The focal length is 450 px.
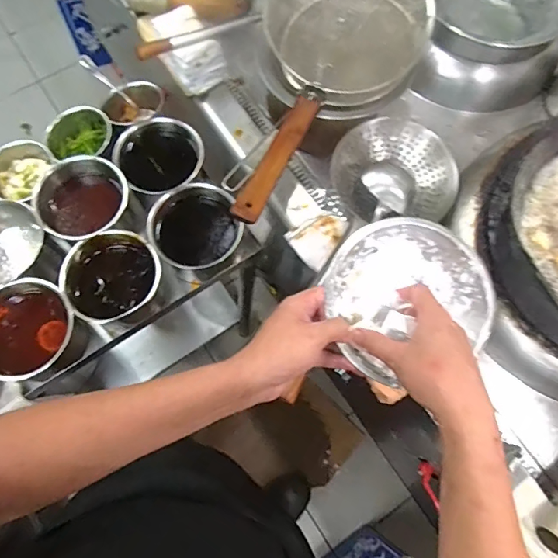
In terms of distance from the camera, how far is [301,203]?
868 millimetres

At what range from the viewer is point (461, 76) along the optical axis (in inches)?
40.80

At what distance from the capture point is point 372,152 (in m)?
0.895

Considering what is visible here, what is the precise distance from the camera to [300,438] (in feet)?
4.730

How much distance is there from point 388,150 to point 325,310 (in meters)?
0.541

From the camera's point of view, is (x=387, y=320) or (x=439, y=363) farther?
(x=387, y=320)

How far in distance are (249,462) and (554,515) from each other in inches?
35.92

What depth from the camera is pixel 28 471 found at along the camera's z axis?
34.2 cm

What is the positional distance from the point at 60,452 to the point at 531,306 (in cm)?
71.1

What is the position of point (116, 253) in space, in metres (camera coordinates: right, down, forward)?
(-0.279, -0.044, 0.738)

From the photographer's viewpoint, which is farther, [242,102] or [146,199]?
[242,102]

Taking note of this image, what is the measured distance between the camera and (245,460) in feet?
4.656

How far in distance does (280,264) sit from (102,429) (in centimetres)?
74.0

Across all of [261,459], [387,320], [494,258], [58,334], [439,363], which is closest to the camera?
[439,363]

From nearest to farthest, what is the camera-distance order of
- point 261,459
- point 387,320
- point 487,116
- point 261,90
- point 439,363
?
point 439,363 → point 387,320 → point 261,90 → point 487,116 → point 261,459

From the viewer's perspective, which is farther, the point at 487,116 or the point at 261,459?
the point at 261,459

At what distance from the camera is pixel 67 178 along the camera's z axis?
753 millimetres

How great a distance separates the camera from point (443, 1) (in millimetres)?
1006

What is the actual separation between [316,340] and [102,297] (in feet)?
1.450

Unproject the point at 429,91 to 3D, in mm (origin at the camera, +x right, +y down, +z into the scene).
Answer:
(344, -434, 1061)

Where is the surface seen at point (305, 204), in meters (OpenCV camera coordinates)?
(0.048, -0.144, 0.868)

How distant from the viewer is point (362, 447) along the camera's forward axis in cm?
140.8

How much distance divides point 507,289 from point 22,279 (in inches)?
30.89
